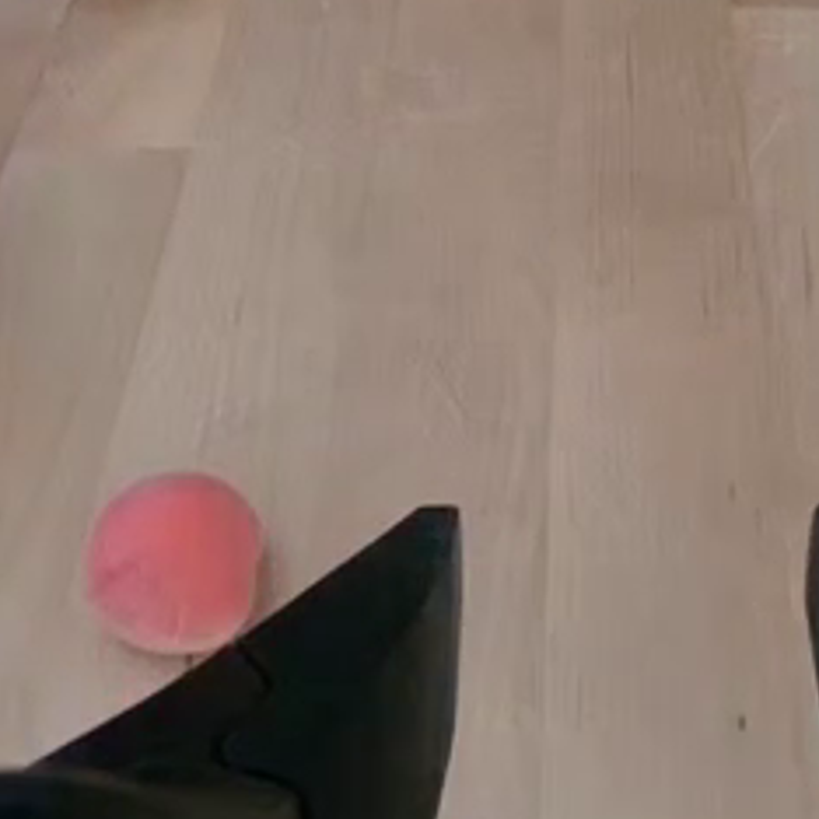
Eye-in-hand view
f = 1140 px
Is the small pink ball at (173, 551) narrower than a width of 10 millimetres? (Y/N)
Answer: N
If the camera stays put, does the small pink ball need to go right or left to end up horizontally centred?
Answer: right
